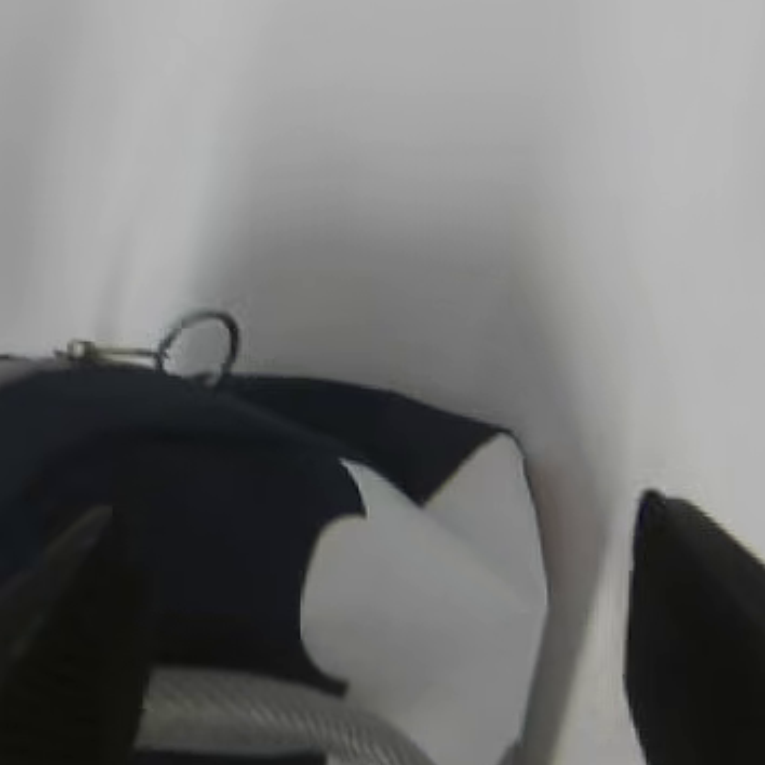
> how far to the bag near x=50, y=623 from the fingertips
1.6 in
